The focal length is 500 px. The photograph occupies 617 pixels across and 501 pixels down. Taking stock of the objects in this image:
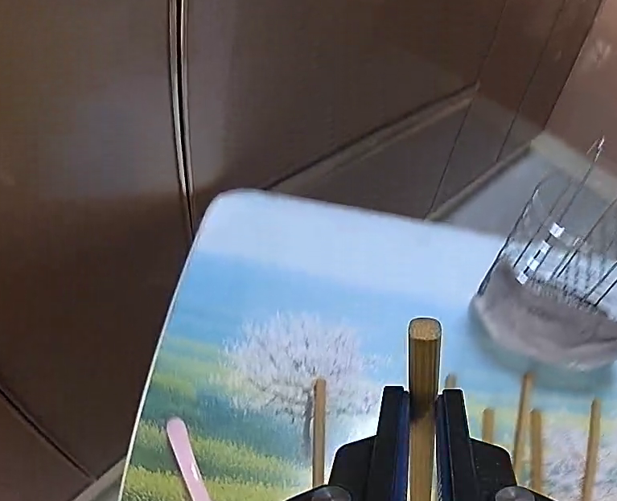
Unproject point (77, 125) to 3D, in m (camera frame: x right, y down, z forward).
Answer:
(-0.177, -0.092, 0.335)

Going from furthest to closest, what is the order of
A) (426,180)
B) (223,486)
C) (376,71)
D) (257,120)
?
(426,180) > (376,71) > (257,120) > (223,486)

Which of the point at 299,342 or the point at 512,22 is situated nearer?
the point at 299,342

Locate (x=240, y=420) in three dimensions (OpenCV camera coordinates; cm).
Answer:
(-5.4, 12.3, 35.0)

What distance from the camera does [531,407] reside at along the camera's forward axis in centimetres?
36.7

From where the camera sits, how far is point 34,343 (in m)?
0.419

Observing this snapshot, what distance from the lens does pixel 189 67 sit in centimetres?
37.9

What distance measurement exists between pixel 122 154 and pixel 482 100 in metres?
0.703

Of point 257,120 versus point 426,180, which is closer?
point 257,120

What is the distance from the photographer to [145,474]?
0.315 m

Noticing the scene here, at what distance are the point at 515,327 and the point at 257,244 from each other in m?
0.241

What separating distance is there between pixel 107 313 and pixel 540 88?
1074 mm

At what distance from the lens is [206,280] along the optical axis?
0.430 meters

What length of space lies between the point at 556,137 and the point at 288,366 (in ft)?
4.192

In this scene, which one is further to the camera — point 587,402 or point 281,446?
point 587,402

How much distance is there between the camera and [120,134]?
372mm

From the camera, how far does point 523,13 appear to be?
2.427 ft

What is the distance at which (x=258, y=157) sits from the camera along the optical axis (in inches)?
20.46

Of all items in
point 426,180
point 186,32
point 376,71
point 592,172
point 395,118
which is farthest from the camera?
point 592,172

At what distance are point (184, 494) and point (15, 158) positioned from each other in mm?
261

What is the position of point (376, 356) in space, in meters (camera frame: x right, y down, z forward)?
(0.054, 0.086, 0.395)

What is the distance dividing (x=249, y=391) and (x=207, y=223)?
0.177m

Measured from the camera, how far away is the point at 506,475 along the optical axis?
8.0cm
